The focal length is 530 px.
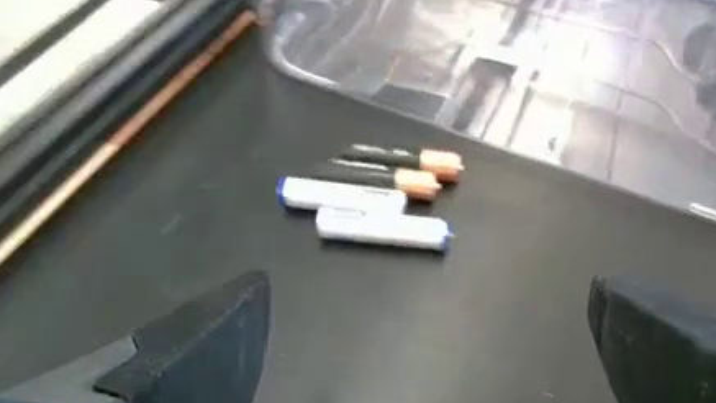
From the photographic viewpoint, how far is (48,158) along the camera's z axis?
0.659ft

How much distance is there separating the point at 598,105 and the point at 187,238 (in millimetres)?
173

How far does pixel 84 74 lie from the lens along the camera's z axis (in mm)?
218

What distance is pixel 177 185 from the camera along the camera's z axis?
0.20 m

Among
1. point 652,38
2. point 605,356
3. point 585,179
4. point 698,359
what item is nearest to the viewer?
point 698,359

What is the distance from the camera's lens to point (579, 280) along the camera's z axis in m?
0.17

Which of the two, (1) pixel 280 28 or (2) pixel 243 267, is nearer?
(2) pixel 243 267

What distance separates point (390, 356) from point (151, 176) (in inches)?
4.58

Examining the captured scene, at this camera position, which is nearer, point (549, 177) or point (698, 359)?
point (698, 359)

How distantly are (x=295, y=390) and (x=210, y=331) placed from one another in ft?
0.28

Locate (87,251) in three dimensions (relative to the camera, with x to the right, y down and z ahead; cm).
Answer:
(-9.4, 1.7, 18.8)

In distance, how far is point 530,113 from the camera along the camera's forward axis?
8.63 inches

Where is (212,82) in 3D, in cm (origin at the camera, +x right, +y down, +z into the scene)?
(-6.5, -5.3, 24.0)

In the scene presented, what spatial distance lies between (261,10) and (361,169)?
11.9 centimetres

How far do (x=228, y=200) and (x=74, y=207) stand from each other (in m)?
0.06

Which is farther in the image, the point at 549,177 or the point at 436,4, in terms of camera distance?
the point at 436,4

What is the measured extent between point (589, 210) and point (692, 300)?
0.04 meters

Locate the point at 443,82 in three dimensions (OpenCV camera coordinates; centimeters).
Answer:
(3.8, -5.2, 23.3)

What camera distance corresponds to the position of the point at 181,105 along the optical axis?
231 mm

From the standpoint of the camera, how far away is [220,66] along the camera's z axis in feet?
0.81

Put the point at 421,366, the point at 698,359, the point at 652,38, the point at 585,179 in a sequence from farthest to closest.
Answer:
1. the point at 652,38
2. the point at 585,179
3. the point at 421,366
4. the point at 698,359

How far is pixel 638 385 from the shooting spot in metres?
0.09

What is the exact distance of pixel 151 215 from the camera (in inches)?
7.74
